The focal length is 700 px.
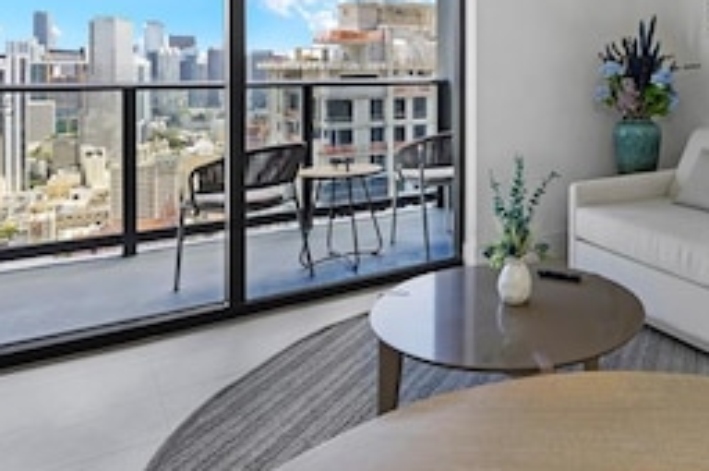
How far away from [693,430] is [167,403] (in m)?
2.16

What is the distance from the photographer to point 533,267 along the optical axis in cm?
257

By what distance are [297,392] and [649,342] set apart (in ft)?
4.69

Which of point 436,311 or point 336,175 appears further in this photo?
point 336,175

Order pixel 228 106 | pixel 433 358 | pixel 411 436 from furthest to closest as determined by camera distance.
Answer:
pixel 228 106 → pixel 433 358 → pixel 411 436

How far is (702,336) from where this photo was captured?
2.69 meters

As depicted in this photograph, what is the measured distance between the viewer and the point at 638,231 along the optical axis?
2.98 m

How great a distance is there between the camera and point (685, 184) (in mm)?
3307

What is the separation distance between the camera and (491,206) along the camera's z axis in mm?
4013

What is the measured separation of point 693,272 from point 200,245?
10.1 ft

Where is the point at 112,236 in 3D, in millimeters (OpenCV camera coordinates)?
(-1299, -47, 4621)

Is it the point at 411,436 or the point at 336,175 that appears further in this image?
the point at 336,175

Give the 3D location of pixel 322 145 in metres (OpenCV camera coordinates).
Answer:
(-0.17, -0.60, 4.69)

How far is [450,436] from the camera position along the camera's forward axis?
109 centimetres

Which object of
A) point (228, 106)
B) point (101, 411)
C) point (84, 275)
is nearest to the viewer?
point (101, 411)

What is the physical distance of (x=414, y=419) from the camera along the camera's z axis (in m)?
1.16

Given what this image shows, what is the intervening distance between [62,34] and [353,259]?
6.35ft

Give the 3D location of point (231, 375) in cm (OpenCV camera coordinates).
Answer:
(-41, 50, 302)

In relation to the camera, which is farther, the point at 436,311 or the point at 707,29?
the point at 707,29

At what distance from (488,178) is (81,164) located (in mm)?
2240

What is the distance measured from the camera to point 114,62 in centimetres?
429

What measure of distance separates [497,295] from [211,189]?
6.83 feet

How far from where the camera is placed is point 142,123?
4473 mm
